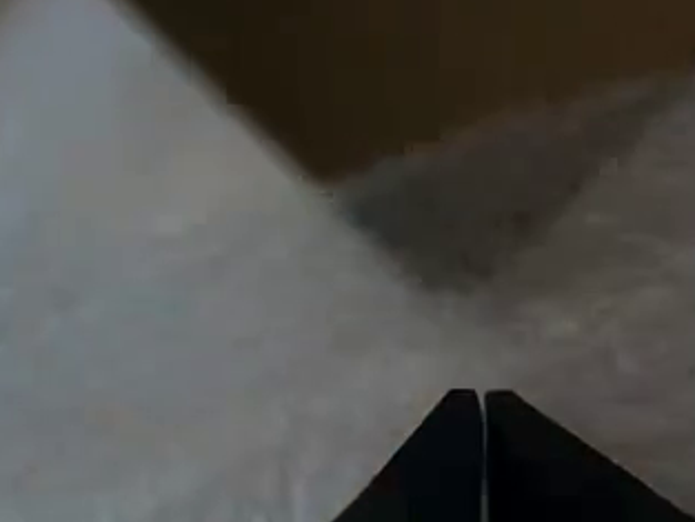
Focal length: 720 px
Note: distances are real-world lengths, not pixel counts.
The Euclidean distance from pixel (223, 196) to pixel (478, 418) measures 9cm.
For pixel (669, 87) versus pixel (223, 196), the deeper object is pixel (223, 196).
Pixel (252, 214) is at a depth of 15cm.
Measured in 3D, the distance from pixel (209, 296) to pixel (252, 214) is 2cm.
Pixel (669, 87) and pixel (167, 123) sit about 12cm from each other.
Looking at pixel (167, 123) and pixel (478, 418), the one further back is pixel (167, 123).
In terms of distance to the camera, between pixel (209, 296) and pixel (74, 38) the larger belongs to pixel (74, 38).
